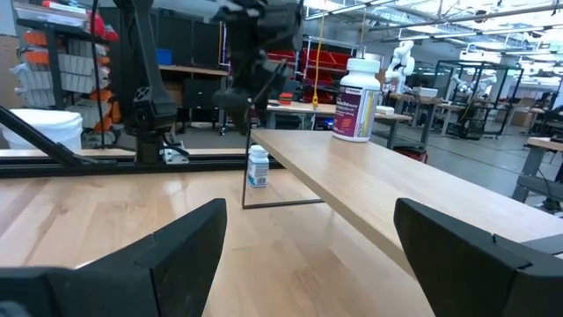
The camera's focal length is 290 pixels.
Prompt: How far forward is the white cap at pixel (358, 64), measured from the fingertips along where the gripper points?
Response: Roughly 37.7 cm.

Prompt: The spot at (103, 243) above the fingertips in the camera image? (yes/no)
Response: No.

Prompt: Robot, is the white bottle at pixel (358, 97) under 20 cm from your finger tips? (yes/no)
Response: No.

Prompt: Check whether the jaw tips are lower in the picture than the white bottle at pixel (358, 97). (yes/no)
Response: Yes.

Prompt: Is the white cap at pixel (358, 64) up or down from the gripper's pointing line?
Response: Up.

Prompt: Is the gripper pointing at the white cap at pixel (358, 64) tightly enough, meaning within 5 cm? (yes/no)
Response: No.

